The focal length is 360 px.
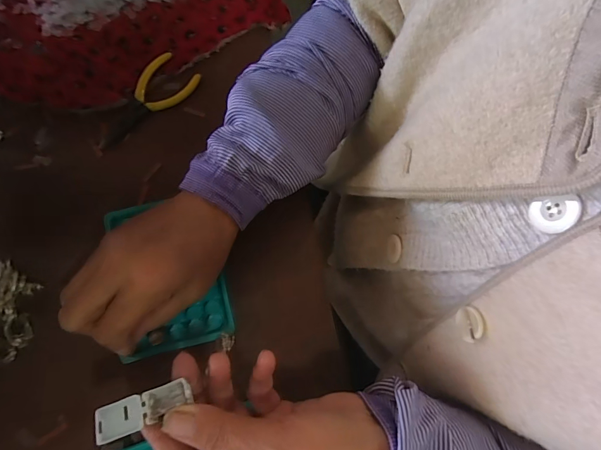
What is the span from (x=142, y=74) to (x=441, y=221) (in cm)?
33.1

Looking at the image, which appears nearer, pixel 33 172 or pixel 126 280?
pixel 126 280

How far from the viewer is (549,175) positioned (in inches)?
7.30

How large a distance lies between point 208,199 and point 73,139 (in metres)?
0.19

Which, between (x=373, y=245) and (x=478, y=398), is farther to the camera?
(x=373, y=245)

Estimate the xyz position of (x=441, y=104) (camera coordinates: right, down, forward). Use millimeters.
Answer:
(89, -76, 227)

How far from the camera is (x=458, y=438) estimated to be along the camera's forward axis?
210mm

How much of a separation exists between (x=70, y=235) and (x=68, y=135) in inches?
4.40

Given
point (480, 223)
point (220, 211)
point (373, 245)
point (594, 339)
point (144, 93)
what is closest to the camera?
point (594, 339)

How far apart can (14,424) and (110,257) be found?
0.543ft

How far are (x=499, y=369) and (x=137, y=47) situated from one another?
0.45 meters

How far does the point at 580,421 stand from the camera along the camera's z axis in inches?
6.83

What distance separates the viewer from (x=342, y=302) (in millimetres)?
422

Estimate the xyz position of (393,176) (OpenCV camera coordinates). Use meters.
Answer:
(0.069, -0.036, 0.268)

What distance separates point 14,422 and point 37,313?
0.08 m

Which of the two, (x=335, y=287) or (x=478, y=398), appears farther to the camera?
(x=335, y=287)

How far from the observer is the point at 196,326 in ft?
0.98

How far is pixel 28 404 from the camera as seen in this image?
28.2cm

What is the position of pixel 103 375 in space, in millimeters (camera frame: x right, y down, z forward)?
(-159, 121, 290)

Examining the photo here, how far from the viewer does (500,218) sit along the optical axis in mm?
216

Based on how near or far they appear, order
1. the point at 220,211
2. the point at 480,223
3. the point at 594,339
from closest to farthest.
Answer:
1. the point at 594,339
2. the point at 480,223
3. the point at 220,211

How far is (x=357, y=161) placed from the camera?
385 mm

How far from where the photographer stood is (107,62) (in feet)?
1.27
